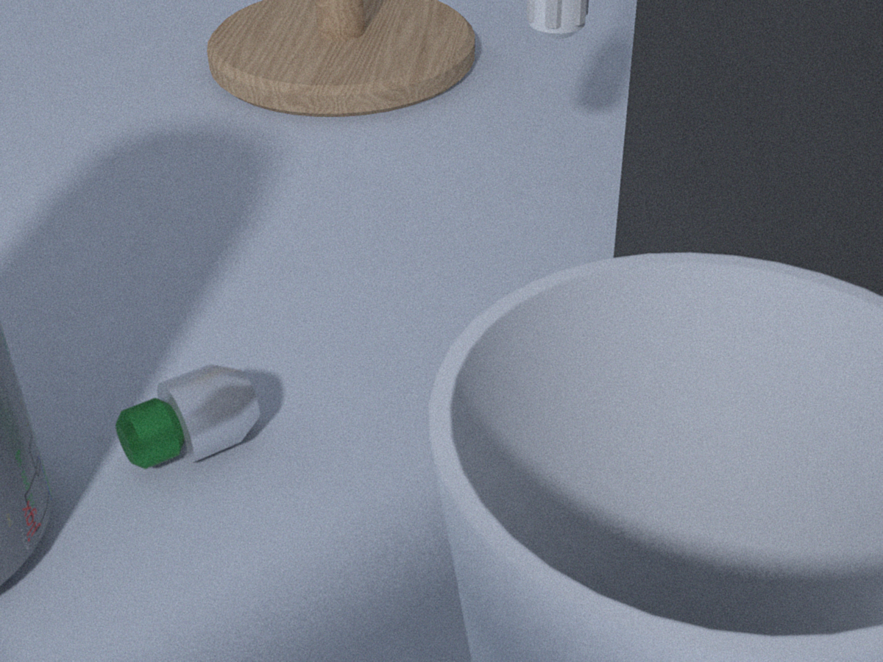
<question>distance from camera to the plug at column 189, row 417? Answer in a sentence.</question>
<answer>The plug at column 189, row 417 has a depth from the camera of 29.0 cm.</answer>
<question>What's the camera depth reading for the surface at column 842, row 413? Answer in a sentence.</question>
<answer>Looking through the camera, the surface at column 842, row 413 is about 19.1 cm away.</answer>
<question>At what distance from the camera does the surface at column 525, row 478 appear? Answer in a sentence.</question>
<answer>By my estimate, the surface at column 525, row 478 is 19.9 cm from the camera.</answer>
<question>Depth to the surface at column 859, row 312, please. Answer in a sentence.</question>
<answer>The distance between the lens and the surface at column 859, row 312 is 18.3 cm.</answer>
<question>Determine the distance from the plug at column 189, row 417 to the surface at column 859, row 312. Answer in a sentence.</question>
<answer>The 3D distance between the plug at column 189, row 417 and the surface at column 859, row 312 comes to 17.1 cm.</answer>
